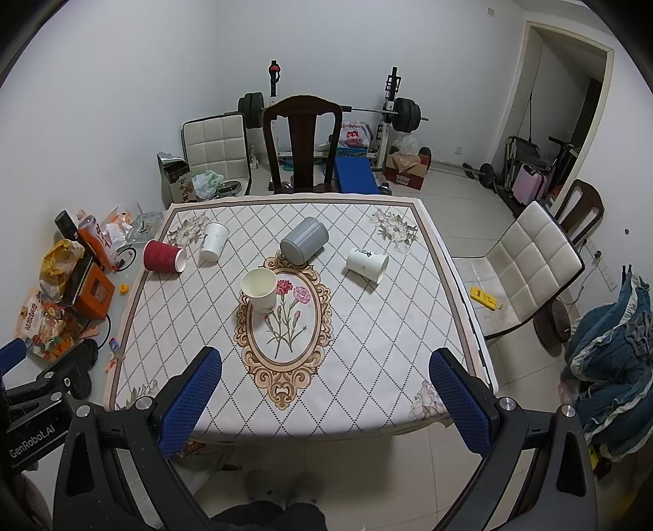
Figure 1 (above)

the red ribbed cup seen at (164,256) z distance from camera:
55 cm
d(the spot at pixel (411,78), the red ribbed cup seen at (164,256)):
251 cm
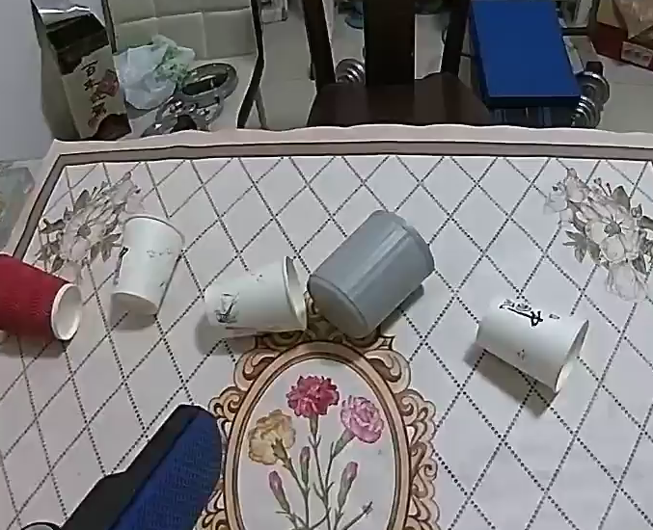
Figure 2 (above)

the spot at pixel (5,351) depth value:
63 cm
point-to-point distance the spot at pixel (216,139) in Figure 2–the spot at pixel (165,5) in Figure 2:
81 cm
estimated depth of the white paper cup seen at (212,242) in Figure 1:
60 cm
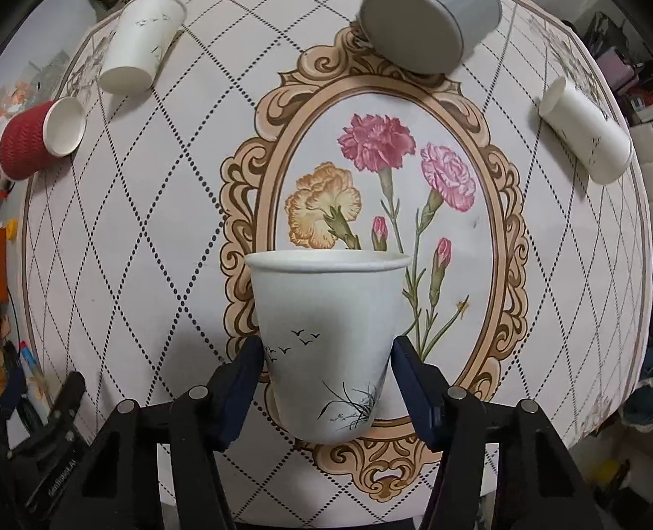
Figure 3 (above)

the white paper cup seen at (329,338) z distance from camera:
9 cm
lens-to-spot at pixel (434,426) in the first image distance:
99 cm
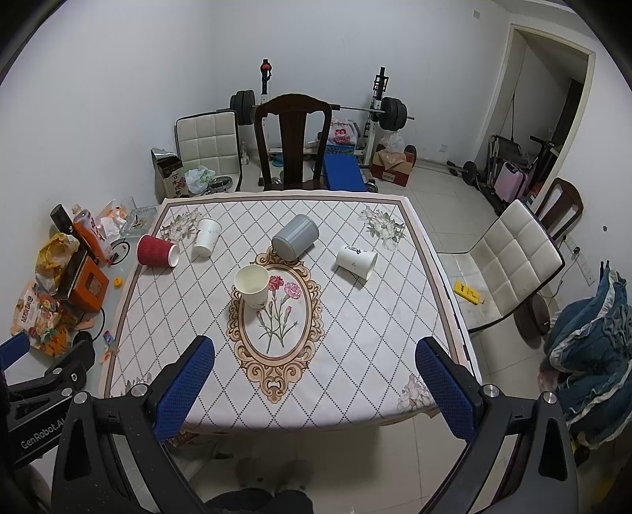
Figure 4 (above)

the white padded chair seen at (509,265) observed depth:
85 cm
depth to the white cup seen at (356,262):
57 cm
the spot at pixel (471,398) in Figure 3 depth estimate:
7 cm
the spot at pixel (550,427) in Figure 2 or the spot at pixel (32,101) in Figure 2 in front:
the spot at pixel (550,427) in Figure 2
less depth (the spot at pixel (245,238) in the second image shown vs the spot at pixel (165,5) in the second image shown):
the spot at pixel (245,238) in the second image shown
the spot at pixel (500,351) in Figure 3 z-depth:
15 cm
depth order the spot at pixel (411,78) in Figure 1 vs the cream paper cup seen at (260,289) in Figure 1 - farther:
the spot at pixel (411,78) in Figure 1
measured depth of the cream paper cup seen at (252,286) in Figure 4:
49 cm
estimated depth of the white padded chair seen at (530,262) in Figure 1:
83 cm
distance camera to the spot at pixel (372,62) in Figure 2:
132 cm
